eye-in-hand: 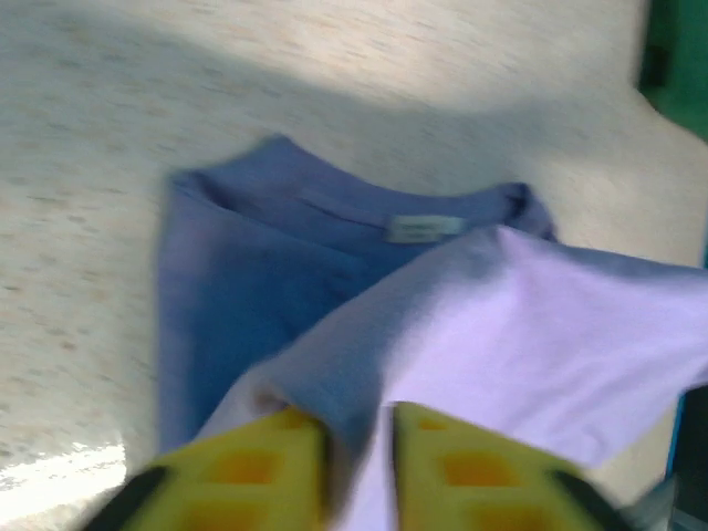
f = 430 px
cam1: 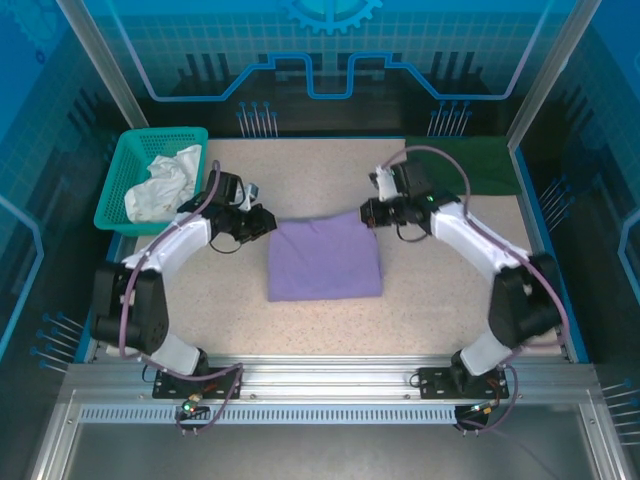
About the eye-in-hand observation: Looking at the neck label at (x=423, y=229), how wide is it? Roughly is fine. 16 millimeters
